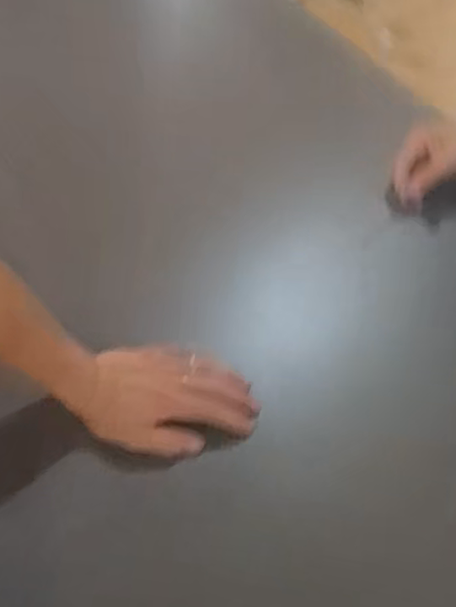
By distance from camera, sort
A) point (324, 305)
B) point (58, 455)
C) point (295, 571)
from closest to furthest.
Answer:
point (58, 455) → point (295, 571) → point (324, 305)

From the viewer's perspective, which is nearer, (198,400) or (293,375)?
(198,400)

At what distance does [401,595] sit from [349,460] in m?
0.158

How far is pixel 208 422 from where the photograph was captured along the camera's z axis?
2.101ft

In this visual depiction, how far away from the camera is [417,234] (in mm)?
847

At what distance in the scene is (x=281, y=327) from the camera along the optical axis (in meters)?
0.896

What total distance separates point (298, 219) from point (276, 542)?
1.343 ft

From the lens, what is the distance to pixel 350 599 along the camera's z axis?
0.773 m

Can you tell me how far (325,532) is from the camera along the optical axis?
0.828m

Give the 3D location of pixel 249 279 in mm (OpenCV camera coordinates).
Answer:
(28, -34, 896)

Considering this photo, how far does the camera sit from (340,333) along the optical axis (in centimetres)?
88.6

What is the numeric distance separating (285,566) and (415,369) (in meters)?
0.291

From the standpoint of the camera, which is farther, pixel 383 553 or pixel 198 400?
pixel 383 553

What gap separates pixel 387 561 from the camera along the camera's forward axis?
796 millimetres

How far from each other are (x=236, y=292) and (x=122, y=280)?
0.157 meters

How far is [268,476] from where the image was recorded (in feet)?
2.834

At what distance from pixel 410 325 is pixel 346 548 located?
0.284m

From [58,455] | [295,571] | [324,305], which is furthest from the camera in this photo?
[324,305]

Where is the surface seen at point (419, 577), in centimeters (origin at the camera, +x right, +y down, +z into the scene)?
(21.2, 30.7, 78.0)

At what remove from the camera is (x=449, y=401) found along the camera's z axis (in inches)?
33.50

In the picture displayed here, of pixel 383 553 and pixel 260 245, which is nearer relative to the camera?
pixel 383 553

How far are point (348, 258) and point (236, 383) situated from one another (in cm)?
29.3

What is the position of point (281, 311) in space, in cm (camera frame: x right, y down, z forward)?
(7.0, 0.9, 89.6)
